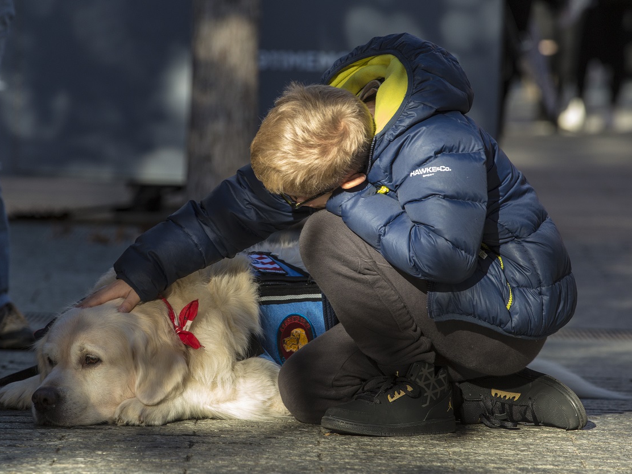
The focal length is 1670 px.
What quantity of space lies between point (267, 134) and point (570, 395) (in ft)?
4.35

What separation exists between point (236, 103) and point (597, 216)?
203 inches

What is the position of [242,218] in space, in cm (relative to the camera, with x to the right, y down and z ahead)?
(-25, -6, 568)

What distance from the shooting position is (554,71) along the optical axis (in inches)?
1182

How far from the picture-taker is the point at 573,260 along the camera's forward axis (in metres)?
11.8

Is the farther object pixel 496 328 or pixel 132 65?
pixel 132 65

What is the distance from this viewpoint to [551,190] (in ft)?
55.8

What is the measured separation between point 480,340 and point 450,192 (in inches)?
26.2

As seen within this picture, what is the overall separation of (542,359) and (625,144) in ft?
52.2

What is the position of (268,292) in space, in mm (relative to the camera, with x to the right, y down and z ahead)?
(-168, 199, 5968)

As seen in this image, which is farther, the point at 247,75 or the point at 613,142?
the point at 613,142

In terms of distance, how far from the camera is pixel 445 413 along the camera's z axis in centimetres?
521

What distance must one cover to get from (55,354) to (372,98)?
1.29m

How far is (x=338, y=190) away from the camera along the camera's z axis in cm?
504

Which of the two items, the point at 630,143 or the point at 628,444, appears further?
the point at 630,143

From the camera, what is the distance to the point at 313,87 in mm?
4988

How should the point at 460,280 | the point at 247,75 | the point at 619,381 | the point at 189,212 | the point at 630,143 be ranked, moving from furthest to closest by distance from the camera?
the point at 630,143 > the point at 247,75 > the point at 619,381 > the point at 189,212 > the point at 460,280

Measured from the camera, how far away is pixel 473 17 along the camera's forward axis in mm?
11933

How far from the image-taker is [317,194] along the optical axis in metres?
4.98

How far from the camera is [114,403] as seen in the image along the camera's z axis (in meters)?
5.31

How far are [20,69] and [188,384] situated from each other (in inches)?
284

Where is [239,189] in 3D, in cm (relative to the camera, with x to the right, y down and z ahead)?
(-26, -16, 571)

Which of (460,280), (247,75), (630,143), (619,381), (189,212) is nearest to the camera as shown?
(460,280)
